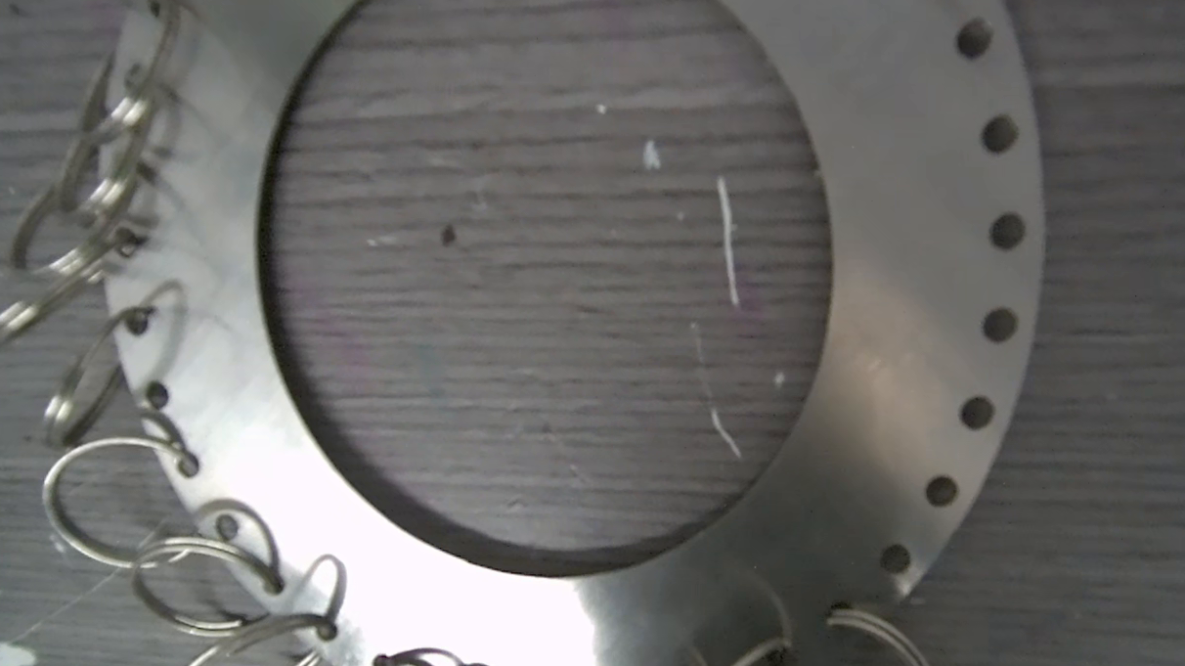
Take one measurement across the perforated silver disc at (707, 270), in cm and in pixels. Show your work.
Physical size: about 14.1 cm
Opposite edges: (119, 270), (1040, 270)
Apparent size = 1040 - 119 = 921 px
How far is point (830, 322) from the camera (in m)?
0.093
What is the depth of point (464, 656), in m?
0.110
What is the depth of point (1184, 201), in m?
0.087
